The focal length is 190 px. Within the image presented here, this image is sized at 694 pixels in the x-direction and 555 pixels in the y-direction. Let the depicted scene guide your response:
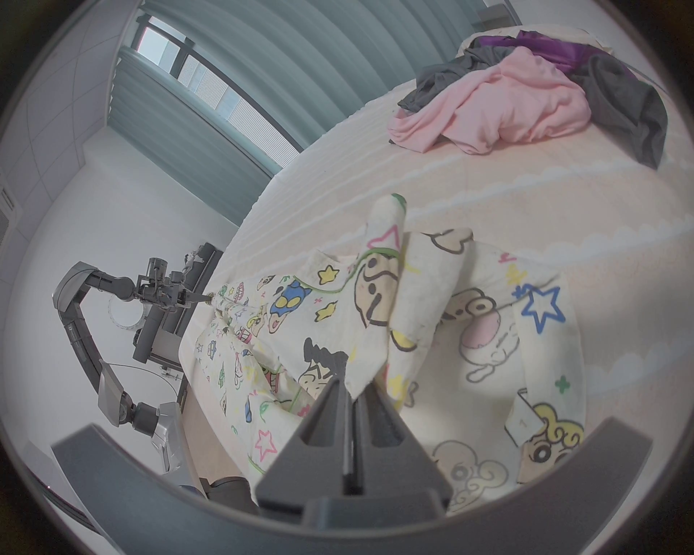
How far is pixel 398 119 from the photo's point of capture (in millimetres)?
227

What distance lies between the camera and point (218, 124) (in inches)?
47.16

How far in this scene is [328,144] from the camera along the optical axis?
676 mm

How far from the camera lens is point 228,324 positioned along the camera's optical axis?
33.2 cm

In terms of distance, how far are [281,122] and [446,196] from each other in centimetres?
177.0

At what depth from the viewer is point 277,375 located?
16.9cm

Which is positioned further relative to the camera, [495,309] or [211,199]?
[211,199]

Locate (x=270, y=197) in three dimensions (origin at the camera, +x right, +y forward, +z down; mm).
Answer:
(-376, 844, -396)

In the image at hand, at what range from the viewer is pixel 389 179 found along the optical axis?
0.771 ft

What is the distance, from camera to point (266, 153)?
1555mm

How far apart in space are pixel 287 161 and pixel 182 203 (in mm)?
1646

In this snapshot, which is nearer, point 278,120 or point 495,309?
point 495,309

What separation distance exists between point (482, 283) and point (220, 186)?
261.1 centimetres

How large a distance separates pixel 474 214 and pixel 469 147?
10.1 centimetres

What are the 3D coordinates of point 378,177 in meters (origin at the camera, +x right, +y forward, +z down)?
(0.048, 0.255, -0.148)

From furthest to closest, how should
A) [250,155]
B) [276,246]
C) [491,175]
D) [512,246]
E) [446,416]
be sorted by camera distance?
1. [250,155]
2. [276,246]
3. [491,175]
4. [512,246]
5. [446,416]

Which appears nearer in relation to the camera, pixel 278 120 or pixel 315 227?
pixel 315 227

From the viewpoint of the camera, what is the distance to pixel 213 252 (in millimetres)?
2098

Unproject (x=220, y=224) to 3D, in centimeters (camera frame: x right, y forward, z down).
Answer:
(-178.6, 228.1, -74.8)

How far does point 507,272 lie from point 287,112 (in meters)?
1.81

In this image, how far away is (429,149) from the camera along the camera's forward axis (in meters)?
0.22

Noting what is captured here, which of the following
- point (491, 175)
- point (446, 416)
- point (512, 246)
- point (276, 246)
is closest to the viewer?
point (446, 416)

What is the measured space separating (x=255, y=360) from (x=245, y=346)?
0.06m
